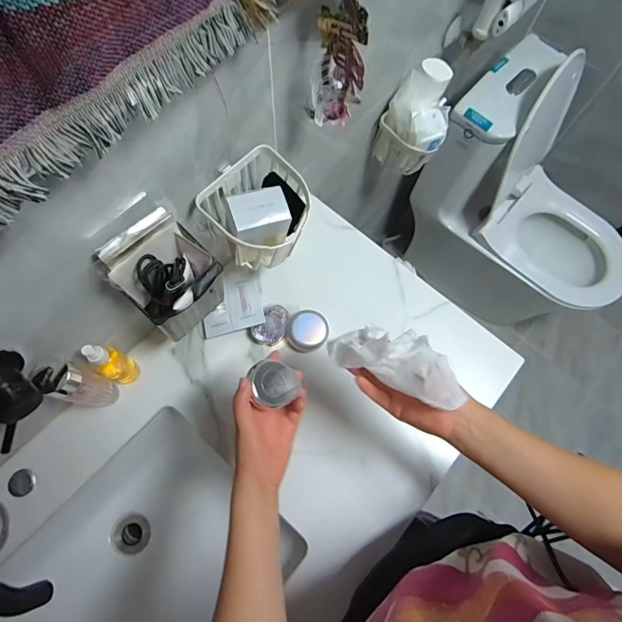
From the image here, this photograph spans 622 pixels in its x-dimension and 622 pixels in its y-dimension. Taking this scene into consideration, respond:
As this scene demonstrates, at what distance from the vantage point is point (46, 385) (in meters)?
0.440

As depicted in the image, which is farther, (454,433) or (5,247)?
(454,433)

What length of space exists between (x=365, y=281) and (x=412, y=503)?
0.352 metres

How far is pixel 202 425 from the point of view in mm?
569

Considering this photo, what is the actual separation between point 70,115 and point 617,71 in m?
1.805

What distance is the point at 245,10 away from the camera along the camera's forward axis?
0.336 meters

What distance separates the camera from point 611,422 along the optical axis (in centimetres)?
133.7

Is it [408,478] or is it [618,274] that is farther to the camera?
[618,274]

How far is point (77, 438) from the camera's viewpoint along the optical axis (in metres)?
0.550

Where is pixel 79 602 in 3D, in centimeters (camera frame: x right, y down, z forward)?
(-31.5, 39.6, 53.5)

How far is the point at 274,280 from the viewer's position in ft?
2.235

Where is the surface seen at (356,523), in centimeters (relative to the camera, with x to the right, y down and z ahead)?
(6.3, 29.5, 54.7)

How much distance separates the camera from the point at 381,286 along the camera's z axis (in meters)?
0.682

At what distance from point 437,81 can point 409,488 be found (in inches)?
27.41

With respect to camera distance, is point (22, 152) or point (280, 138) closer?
point (22, 152)

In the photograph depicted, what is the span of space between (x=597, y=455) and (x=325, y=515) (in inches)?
49.54

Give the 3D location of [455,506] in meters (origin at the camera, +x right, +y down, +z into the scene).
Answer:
(0.426, 0.578, 1.161)

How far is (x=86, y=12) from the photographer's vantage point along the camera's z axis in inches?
9.35

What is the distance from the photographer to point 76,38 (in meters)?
0.243

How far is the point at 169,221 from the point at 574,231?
4.072 ft

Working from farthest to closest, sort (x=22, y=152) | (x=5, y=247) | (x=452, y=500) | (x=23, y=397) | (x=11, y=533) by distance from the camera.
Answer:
(x=452, y=500) → (x=11, y=533) → (x=23, y=397) → (x=5, y=247) → (x=22, y=152)

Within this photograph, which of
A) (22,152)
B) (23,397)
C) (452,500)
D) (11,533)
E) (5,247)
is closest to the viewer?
(22,152)

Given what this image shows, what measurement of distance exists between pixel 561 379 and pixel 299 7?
1411mm
